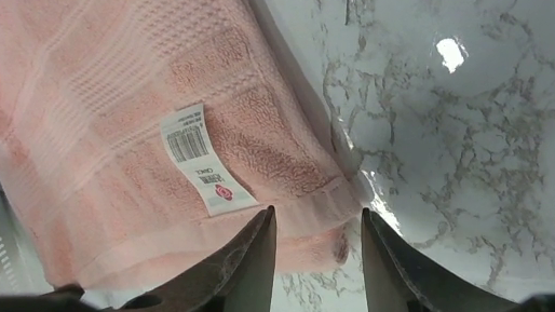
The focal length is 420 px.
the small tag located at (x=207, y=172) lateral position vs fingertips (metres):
left 0.046
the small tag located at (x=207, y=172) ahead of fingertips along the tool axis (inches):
1.2
